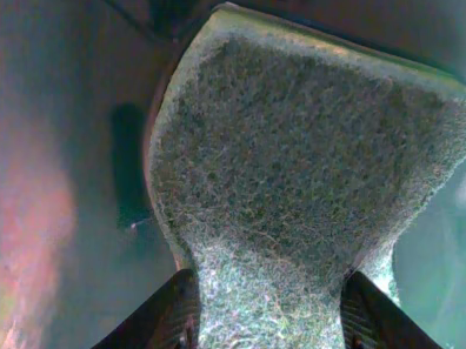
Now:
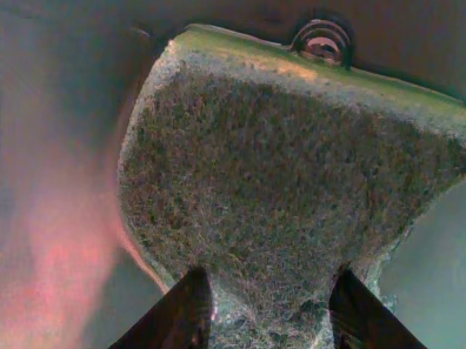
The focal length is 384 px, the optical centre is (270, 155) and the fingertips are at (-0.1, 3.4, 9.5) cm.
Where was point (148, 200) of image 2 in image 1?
[181, 176]
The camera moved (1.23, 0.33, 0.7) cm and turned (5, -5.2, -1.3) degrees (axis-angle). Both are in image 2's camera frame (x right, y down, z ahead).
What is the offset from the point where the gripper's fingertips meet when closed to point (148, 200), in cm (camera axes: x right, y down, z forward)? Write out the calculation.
Same point in image 1: (181, 176)
Lens distortion: small
Without the rotation = (181, 176) rotated by (-5, 5.2, 1.3) degrees = (216, 208)
Parallax in x = 216 − 148 = 68 px
Pixels from centre = 216 − 270 = -54 px
Depth = (focal length × move right − pixels from centre × move ahead) ÷ parallax = (384 × 1.23 − (-54) × 0.7) ÷ 68 = (472.32 − (-37.8)) ÷ 68 = 510.12 ÷ 68 = 7.5 cm
Right of the camera = (x − centre x) × depth ÷ focal length = (148 − 270) × 7.5 ÷ 384 = -2.4 cm
Down from the camera = (y − centre y) × depth ÷ focal length = (200 − 155) × 7.5 ÷ 384 = 0.9 cm
From the fingertips = (right, down, depth) − fingertips = (-2.4, 0.9, 7.5) − (-0.1, 3.4, 9.5) = (-2.3, -2.5, -2.0) cm
Is that point where the fingertips would close? no
